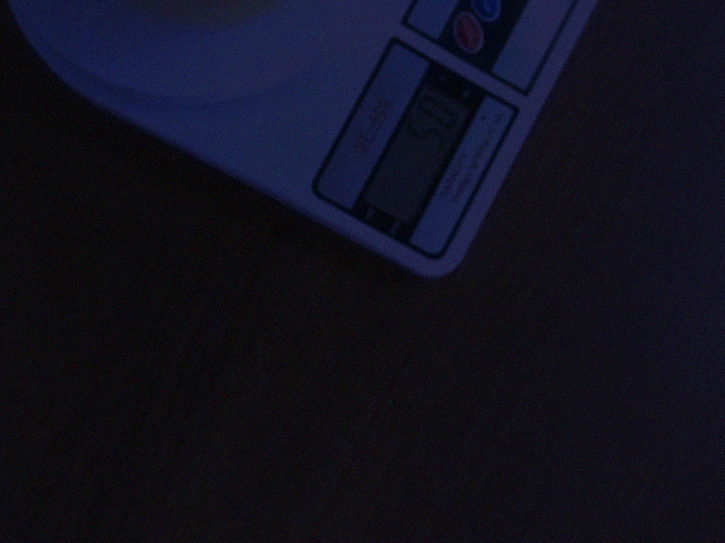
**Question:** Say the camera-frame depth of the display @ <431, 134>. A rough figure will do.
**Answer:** Roughly 12 inches

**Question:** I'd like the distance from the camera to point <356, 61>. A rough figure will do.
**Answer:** Roughly 12 inches

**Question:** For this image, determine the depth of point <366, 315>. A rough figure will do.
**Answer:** Roughly 13 inches

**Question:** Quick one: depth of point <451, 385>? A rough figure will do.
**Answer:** Roughly 12 inches

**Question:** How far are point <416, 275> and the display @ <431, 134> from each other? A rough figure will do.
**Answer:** Roughly 2 inches

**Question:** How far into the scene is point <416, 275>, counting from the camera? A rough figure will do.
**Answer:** Roughly 13 inches

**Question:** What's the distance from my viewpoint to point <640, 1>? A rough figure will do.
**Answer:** Roughly 13 inches

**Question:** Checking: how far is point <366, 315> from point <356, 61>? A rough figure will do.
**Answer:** Roughly 4 inches

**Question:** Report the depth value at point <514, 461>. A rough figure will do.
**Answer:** Roughly 12 inches

